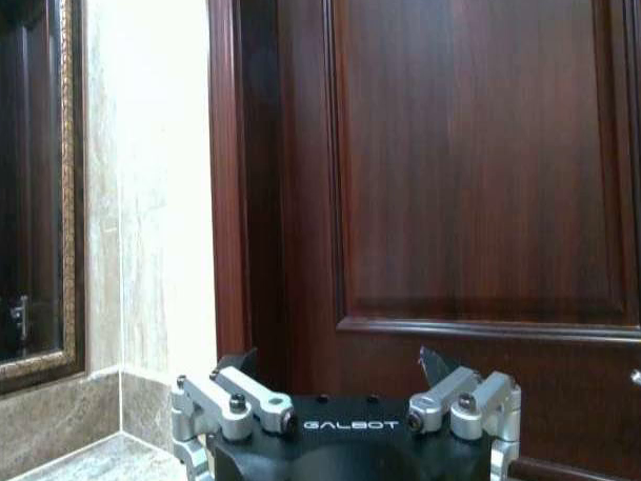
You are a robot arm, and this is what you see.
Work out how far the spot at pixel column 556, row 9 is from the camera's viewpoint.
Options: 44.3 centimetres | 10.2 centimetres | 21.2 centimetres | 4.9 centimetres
44.3 centimetres

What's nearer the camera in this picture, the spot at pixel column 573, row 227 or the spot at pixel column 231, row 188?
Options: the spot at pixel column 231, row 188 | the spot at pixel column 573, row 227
the spot at pixel column 573, row 227

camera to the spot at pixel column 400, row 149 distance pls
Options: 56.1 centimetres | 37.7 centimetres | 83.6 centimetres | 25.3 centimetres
56.1 centimetres

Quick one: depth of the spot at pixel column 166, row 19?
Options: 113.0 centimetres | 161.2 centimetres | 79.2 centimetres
79.2 centimetres

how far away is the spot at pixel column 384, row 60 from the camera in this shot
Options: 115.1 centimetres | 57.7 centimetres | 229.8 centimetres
57.7 centimetres

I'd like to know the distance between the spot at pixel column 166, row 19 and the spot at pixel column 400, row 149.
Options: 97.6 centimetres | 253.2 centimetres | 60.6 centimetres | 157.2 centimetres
60.6 centimetres

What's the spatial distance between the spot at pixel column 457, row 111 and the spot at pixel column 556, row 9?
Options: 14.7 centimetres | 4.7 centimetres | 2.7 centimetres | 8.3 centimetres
14.7 centimetres

